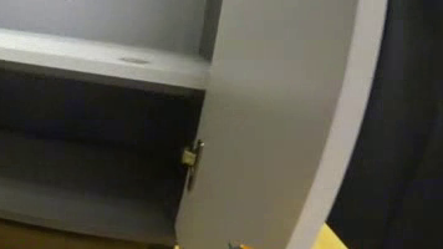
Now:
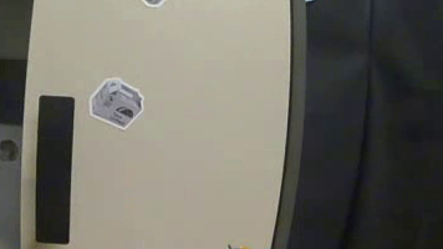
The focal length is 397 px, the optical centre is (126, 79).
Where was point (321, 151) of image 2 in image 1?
hidden
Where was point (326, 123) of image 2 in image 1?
out of view
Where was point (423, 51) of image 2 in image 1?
out of view
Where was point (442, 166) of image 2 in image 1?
out of view
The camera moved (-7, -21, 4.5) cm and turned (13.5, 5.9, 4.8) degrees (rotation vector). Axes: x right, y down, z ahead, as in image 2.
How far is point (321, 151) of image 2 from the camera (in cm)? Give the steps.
Same point in image 1: hidden, so can't triangulate
Depth by eye ≈ 102.7 cm
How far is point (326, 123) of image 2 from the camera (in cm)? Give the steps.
Same point in image 1: out of view, so can't triangulate
Depth by eye ≈ 103.3 cm
